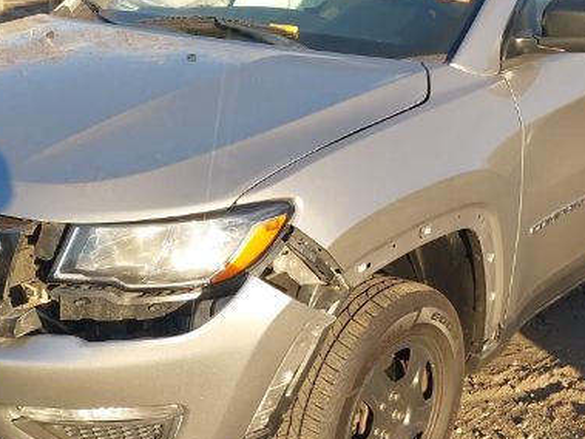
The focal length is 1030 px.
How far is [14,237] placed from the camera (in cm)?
233

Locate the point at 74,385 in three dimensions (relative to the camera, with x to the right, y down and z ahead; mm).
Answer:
(-494, 376, 2289)

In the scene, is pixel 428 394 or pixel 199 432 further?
pixel 428 394

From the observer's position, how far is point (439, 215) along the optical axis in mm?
2856

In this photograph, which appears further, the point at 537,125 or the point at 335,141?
the point at 537,125

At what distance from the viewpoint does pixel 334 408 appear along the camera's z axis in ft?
8.64

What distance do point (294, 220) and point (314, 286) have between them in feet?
0.57

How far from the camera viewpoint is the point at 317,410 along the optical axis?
262 centimetres

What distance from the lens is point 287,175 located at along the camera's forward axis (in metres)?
2.47

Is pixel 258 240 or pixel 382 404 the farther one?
pixel 382 404

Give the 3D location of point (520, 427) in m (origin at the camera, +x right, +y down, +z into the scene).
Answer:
(0.83, 0.76, 3.83)

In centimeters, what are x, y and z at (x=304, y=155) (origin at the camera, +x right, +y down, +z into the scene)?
(3, -15, 254)

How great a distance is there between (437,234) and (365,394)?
1.58 ft

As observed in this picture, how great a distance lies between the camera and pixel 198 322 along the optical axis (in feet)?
7.63

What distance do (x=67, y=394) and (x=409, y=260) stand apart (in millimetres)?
1149

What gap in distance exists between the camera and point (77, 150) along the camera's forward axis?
248 cm

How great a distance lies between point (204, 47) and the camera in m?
3.19

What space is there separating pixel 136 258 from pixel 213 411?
1.31 feet

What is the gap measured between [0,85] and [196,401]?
1.13 meters

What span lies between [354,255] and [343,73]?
2.01 ft

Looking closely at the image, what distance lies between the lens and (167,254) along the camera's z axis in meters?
2.35
